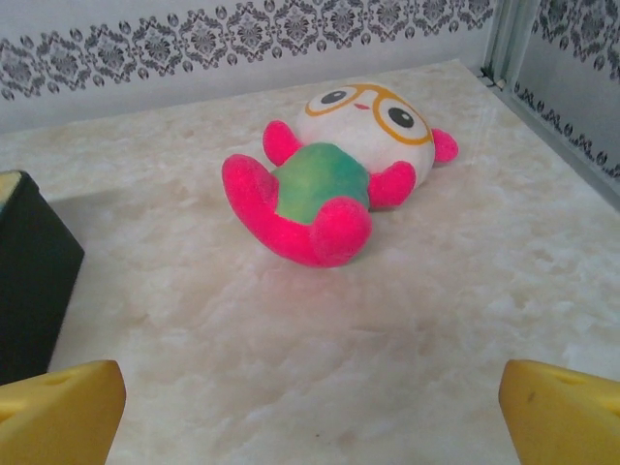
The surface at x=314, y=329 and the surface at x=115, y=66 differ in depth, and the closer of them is the surface at x=314, y=329.
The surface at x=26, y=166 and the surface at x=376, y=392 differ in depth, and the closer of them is the surface at x=376, y=392.
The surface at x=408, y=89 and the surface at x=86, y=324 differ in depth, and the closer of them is the surface at x=86, y=324.
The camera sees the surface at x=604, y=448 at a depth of 64 mm.
